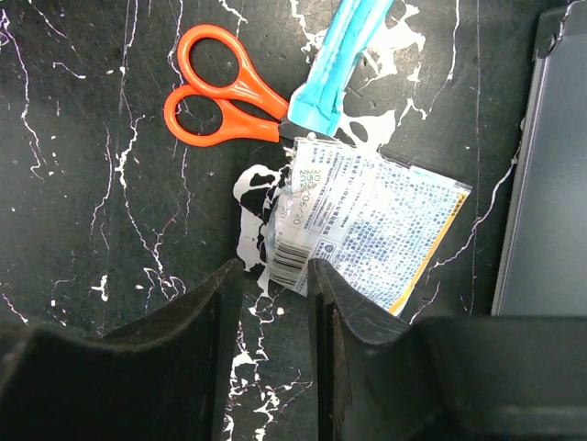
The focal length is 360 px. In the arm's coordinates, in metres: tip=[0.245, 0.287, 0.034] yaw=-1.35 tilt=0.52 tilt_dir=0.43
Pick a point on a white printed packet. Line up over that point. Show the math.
White printed packet: at (371, 215)
Going straight down, the gripper lands at: (275, 262)
Gap right in the image ≈ 0.038 m
Gap up in the image ≈ 0.020 m
Image right, in the arm's axes = (cos(yaw), sin(yaw)) = (cos(-1.35), sin(-1.35)) = (0.219, -0.976)
Image up, in the arm's axes = (-sin(yaw), cos(yaw)) = (0.976, 0.219)
Move = gap right × image right + gap up × image up = 0.038 × (0.219, -0.976) + 0.020 × (0.976, 0.219) = (0.028, -0.033) m
Target = tip + move = (0.245, 0.287) + (0.028, -0.033) = (0.273, 0.254) m
Length of the move = √(0.028² + (-0.033)²) = 0.043 m
Already lined up (within 0.02 m)? 0.043 ≥ 0.02, so no
